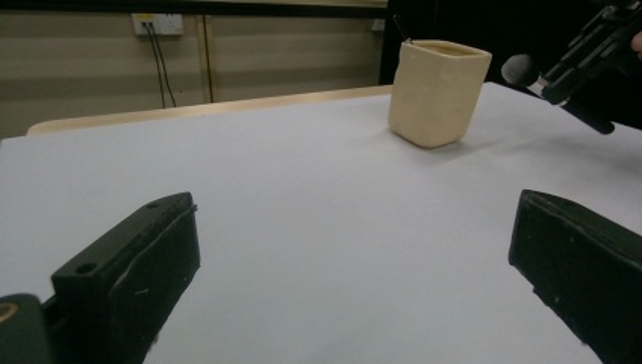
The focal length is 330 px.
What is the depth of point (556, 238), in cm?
7.9
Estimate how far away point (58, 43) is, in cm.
110.9
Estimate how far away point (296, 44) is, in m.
1.589
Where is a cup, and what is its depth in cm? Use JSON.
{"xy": [442, 69], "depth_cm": 33.9}
